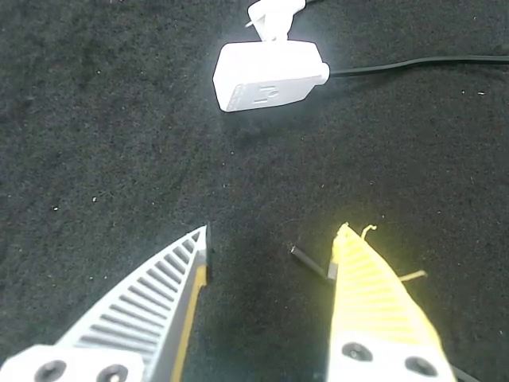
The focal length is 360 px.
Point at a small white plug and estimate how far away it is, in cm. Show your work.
Pixel: (257, 75)
Opposite edges: (213, 79), (326, 66)
Span in pixels = sqrt((326 - 213)^2 + (79 - 66)^2) = 114 px
Actual span: about 5.8 cm
Depth = focal length * actual span / span in pixels = 360 * 5.8 / 114 = 18.3 cm
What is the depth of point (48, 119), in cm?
18.0
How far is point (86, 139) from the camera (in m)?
0.180
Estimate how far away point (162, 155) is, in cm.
18.3
